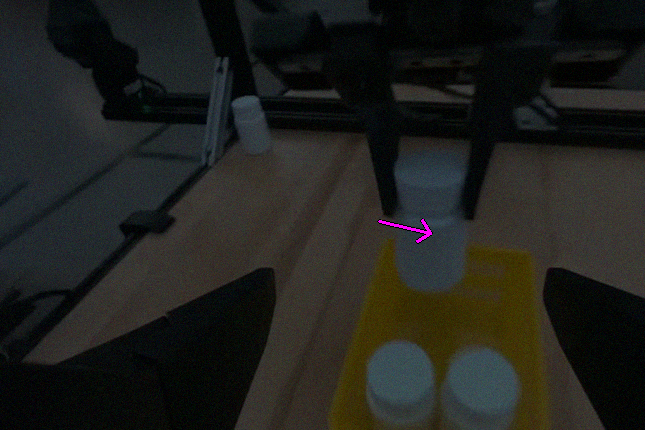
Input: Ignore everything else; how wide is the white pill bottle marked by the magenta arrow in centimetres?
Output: approx. 3.3cm
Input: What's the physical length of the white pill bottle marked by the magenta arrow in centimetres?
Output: approx. 7.1cm
